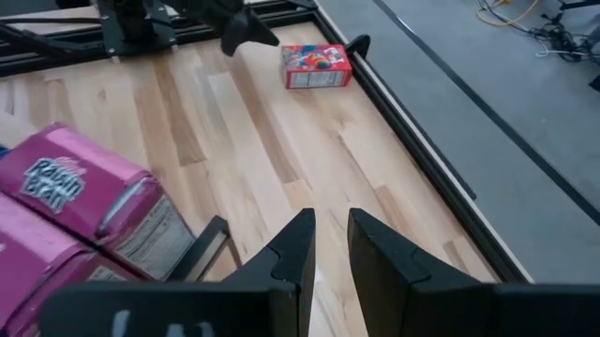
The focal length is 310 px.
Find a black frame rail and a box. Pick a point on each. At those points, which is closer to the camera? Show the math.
Black frame rail: pixel (279, 13), depth ≈ 68.8 cm
Box: pixel (317, 68), depth ≈ 55.5 cm
Compare the depths: 55.5 < 68.8
Closer: box
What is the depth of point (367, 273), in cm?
8.2
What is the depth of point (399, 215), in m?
0.459
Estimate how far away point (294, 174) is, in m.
0.483
